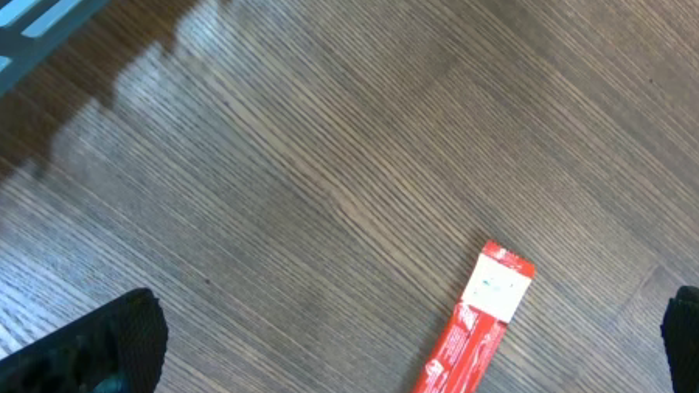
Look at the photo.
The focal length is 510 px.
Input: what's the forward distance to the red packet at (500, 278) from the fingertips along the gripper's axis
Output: 12.7 cm
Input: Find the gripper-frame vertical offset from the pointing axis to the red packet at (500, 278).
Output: 10.4 cm down
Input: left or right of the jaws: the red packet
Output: Right
